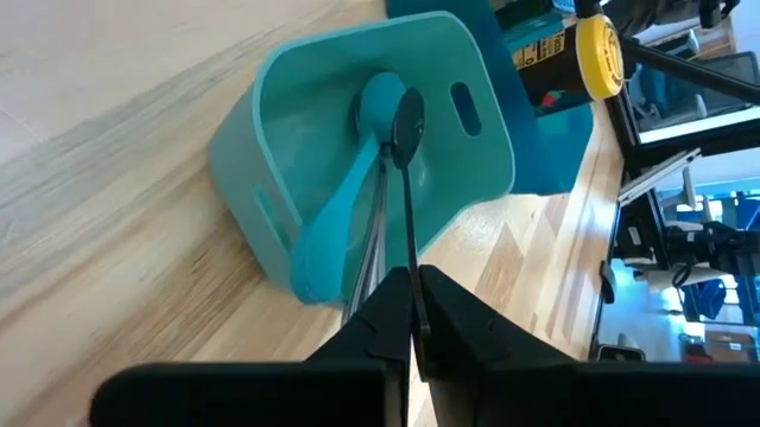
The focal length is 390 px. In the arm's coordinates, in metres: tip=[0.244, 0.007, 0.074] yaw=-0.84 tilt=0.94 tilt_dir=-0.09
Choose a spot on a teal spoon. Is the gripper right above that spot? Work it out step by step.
Teal spoon: pixel (317, 256)
Going straight down, the gripper lands at: (264, 293)
Error right in the picture ≈ -0.020 m, after correcting for the viewing angle (in raw pixels, the point is right of the landing spot)
Error up in the picture ≈ 0.009 m
Picture right, in the arm's axes = (cos(yaw), sin(yaw)) = (cos(-0.84), sin(-0.84)) = (0.667, -0.745)
Picture up, in the arm's axes = (-sin(yaw), cos(yaw)) = (0.745, 0.667)
Move = error right × picture right + error up × picture up = -0.020 × (0.667, -0.745) + 0.009 × (0.745, 0.667) = (-0.007, 0.021) m
Goal = tip + move = (0.244, 0.007) + (-0.007, 0.021) = (0.237, 0.028) m
Distance to move = √((-0.007)² + 0.021²) = 0.022 m
Lined up (within 0.02 m)? 0.022 ≥ 0.02, so no
